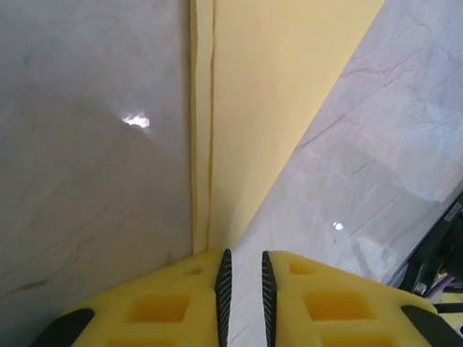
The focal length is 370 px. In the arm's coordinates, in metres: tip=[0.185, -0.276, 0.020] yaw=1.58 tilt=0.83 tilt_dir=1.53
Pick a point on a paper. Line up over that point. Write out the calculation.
Paper: at (285, 44)
Where the gripper would land: (227, 256)
Error right in the picture ≈ 0.019 m
Error up in the picture ≈ 0.053 m
Picture right, in the arm's axes = (cos(yaw), sin(yaw)) = (cos(1.58), sin(1.58)) = (-0.009, 1.000)
Picture up, in the arm's axes = (-sin(yaw), cos(yaw)) = (-1.000, -0.009)
Move = error right · picture right + error up · picture up = 0.019 · (-0.009, 1.000) + 0.053 · (-1.000, -0.009) = (-0.053, 0.019) m
Goal = tip + move = (0.185, -0.276) + (-0.053, 0.019) = (0.132, -0.257) m
Distance to move = √((-0.053)² + 0.019²) = 0.056 m
Lined up before moving (within 0.02 m)? 0.056 ≥ 0.02, so no
